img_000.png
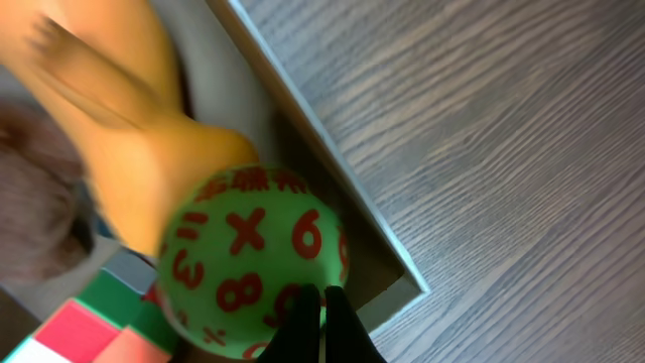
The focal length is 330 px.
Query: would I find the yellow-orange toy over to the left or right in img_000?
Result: left
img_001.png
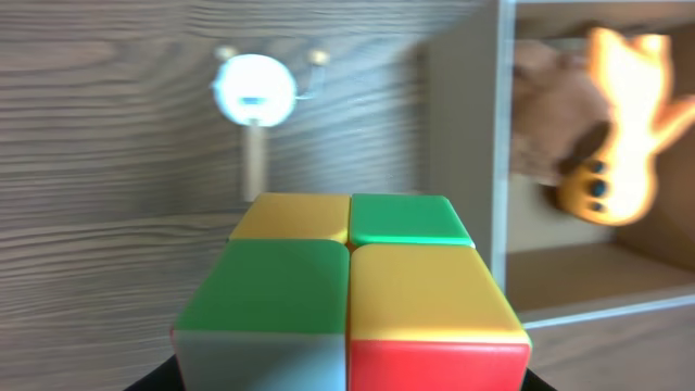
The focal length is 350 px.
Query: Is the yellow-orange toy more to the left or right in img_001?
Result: right
